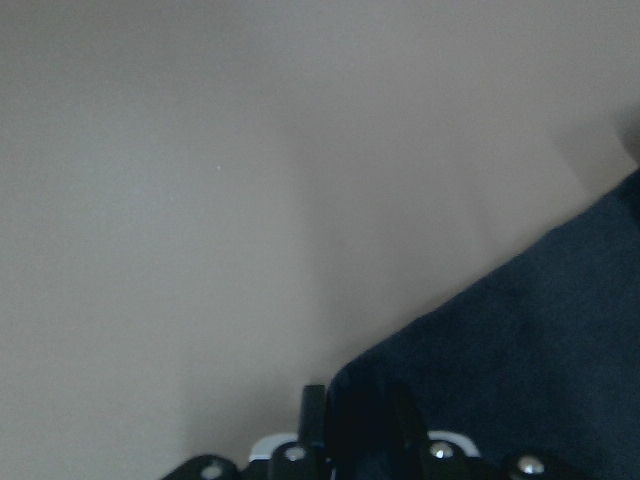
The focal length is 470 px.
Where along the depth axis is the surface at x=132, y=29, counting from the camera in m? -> 0.240
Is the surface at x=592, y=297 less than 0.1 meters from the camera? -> no
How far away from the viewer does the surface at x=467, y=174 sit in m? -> 0.213
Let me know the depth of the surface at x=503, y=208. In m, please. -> 0.205
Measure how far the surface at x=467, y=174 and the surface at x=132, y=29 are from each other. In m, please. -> 0.184
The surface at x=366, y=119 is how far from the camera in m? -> 0.225
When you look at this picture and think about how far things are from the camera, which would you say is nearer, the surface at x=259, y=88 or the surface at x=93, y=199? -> surface at x=93, y=199
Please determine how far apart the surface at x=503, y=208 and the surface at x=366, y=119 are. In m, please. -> 0.076
